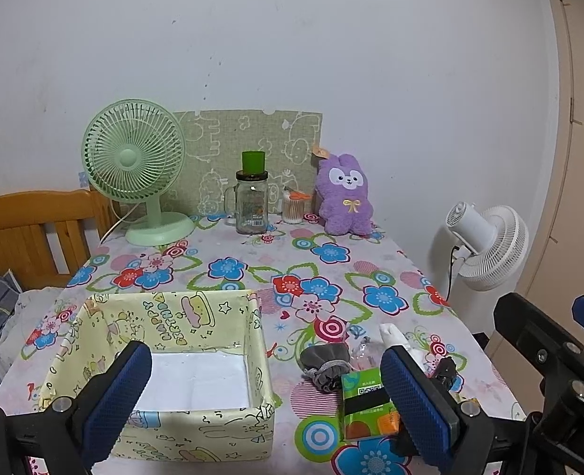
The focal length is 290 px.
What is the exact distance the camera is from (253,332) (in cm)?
25.6

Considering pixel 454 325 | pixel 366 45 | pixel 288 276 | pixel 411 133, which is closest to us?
pixel 454 325

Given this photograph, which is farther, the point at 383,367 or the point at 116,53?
the point at 116,53

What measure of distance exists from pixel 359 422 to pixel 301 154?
2.179ft

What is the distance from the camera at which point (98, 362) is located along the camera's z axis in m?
0.247

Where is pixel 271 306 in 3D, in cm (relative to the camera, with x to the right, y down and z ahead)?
(-3.1, 10.7, 43.9)

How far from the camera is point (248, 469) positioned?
0.204 metres

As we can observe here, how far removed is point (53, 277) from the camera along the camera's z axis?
2.400ft

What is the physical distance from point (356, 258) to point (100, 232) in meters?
0.691

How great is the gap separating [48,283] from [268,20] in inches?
42.09

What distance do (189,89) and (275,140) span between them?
0.264m

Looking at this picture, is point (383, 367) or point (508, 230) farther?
point (508, 230)

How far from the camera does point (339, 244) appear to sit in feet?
2.154

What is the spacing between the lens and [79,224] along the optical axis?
693mm

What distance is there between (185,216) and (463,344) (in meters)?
0.668

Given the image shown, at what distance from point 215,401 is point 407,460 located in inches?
8.53

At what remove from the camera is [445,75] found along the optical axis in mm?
704

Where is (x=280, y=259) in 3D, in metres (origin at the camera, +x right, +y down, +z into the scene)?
(-0.022, 0.044, 0.574)

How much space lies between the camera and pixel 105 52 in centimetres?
53.6

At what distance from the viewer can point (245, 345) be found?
316mm

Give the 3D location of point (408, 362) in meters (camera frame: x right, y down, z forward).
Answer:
(0.045, 0.045, 0.096)

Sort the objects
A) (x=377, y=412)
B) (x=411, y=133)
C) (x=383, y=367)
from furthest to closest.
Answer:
(x=411, y=133) > (x=377, y=412) > (x=383, y=367)

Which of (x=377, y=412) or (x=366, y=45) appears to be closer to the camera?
(x=377, y=412)
